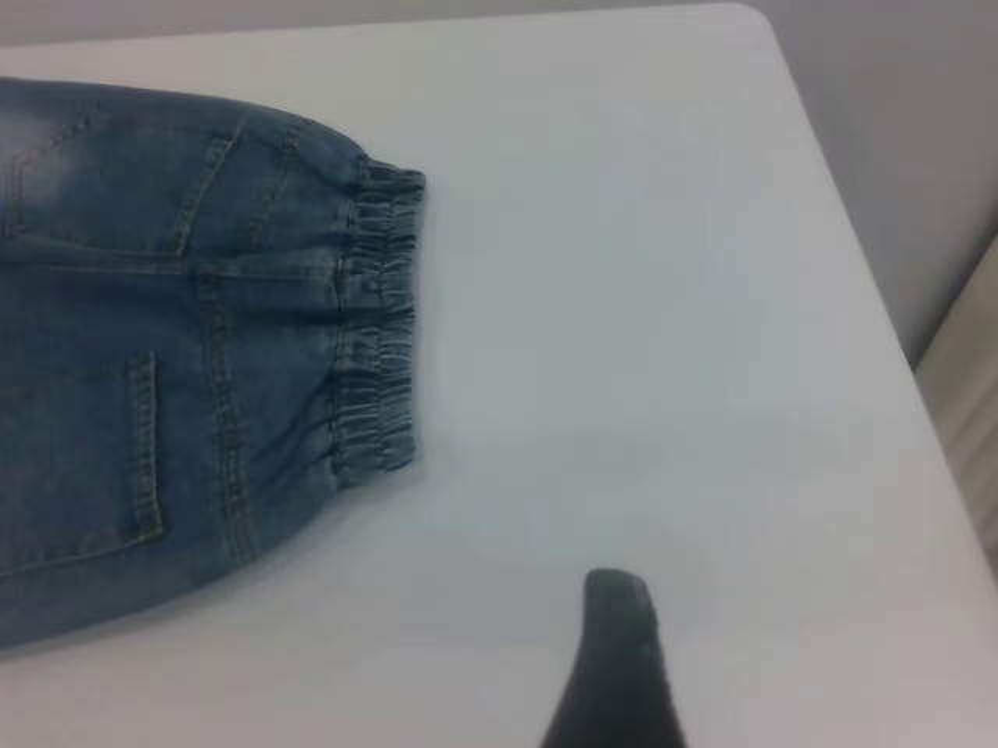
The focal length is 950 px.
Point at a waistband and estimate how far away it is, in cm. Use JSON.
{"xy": [378, 320], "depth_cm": 53.0}
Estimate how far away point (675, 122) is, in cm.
62.8
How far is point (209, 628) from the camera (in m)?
0.435
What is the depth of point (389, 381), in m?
0.504
